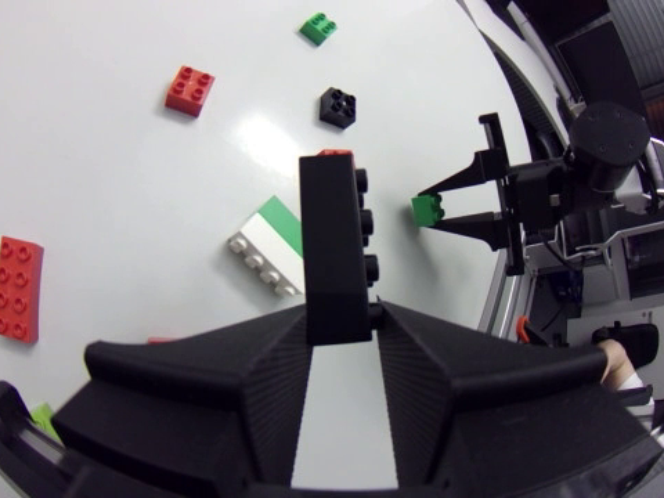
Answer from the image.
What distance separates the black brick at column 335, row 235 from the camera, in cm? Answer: About 11.2 centimetres.
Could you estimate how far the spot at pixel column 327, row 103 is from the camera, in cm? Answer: About 28.2 centimetres.
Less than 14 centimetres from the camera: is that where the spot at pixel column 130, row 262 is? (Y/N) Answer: N.
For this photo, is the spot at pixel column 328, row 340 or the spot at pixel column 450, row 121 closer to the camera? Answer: The spot at pixel column 328, row 340.
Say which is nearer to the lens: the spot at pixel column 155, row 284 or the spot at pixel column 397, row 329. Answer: The spot at pixel column 397, row 329.
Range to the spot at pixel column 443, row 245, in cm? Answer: About 36.6 centimetres.
